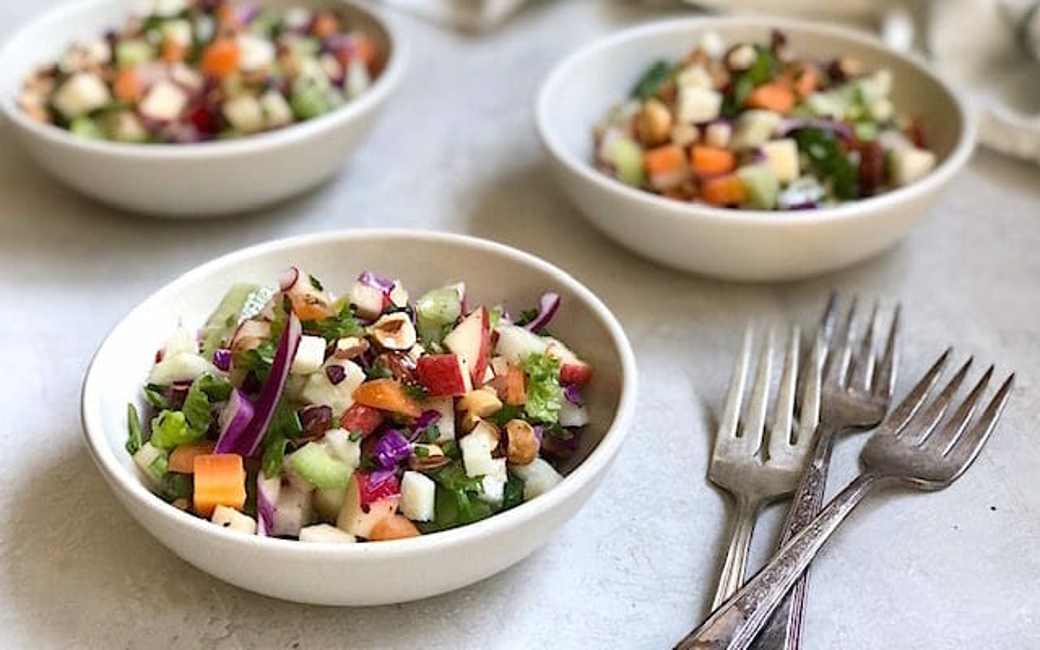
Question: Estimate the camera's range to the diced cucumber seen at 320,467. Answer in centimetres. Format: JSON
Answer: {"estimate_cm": 57.6}

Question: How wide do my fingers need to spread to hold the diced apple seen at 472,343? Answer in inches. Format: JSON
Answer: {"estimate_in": 0.5}

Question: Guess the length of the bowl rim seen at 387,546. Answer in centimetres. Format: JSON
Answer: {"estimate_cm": 15.4}

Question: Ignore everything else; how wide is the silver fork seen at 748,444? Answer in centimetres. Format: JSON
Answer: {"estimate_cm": 2.8}

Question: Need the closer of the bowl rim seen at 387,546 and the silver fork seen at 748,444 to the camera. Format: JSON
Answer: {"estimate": "bowl rim"}

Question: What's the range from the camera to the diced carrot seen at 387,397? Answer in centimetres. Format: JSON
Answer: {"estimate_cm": 58.9}

